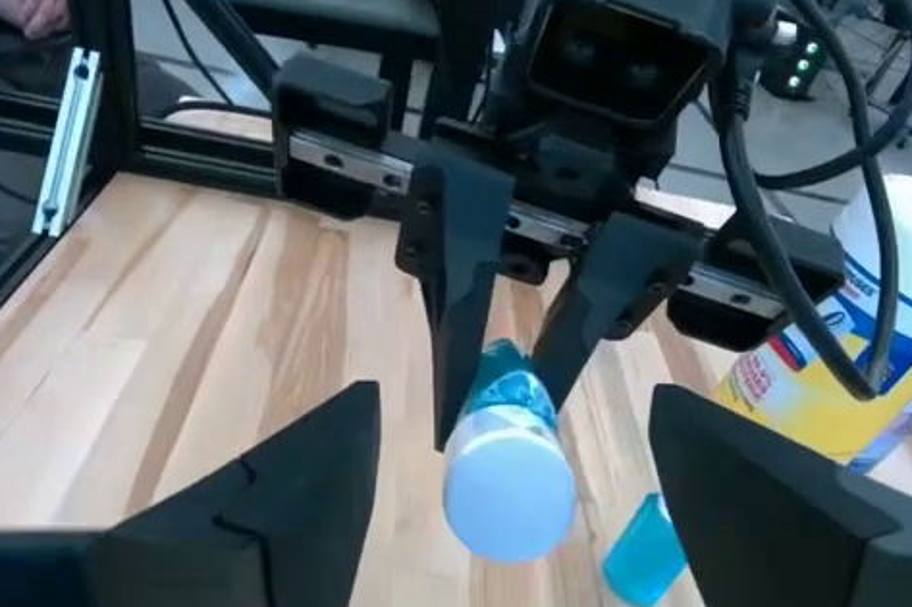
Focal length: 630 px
### If the two objects were slid sideways until they lined up along the camera's line of sight, which would be blocked from view, the small blue bottle at <643, 565> or the white cap at <509, 484>?
the small blue bottle

### Drag the small blue bottle at <643, 565> horizontally toward the nearest side edge of the frame. Which of its sides is at the back, left or right?
left

### Suppose the white cap at <509, 484> and the small blue bottle at <643, 565> traded spots. Would the white cap at <509, 484> then be farther from the camera than the small blue bottle at <643, 565>?
yes

### The small blue bottle at <643, 565> lands on which side, right or left, if the image is flipped side-to-side?
left

